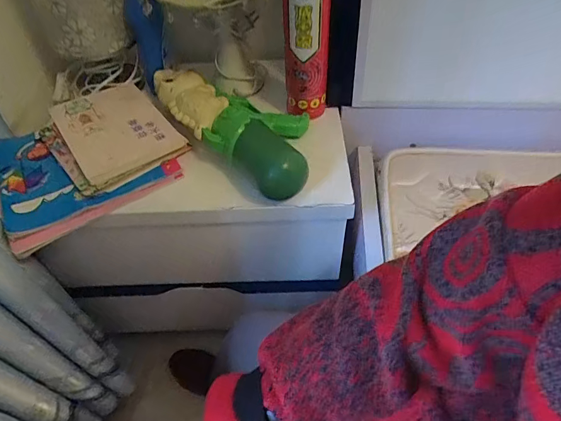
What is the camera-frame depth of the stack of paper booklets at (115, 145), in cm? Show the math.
Edge pixels: (57, 160), (157, 108)
Real size parallel to the image plane ≈ 17.4 cm
Apparent size = sqrt((157 - 57)^2 + (160 - 108)^2) = 113 px
Focal length ≈ 410 px
Distance from the camera = focal length * real size / apparent size = 410 * 17.4 / 113 = 63.1 cm
